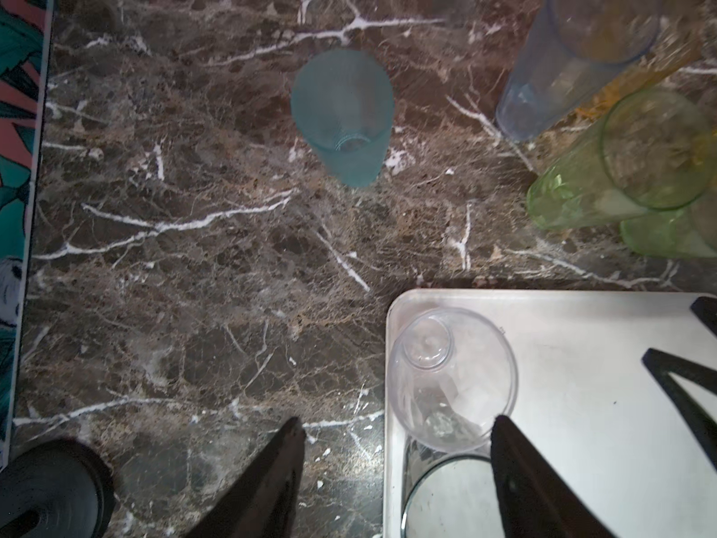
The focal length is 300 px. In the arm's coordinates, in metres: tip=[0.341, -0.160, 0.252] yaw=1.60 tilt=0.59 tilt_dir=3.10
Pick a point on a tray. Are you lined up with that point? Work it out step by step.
Tray: at (596, 415)
Where the gripper would land: (385, 339)
Offset right in the picture ≈ 0.229 m
Offset up in the picture ≈ -0.077 m
Picture right, in the arm's axes = (cos(yaw), sin(yaw)) = (cos(1.60), sin(1.60)) = (-0.029, 1.000)
Picture up, in the arm's axes = (-sin(yaw), cos(yaw)) = (-1.000, -0.029)
Move = offset right × picture right + offset up × picture up = 0.229 × (-0.029, 1.000) + (-0.077) × (-1.000, -0.029) = (0.070, 0.231) m
Target = tip + move = (0.341, -0.160) + (0.070, 0.231) = (0.411, 0.071) m
Distance to move = √(0.070² + 0.231²) = 0.241 m
Lined up (within 0.02 m)? 0.241 ≥ 0.02, so no
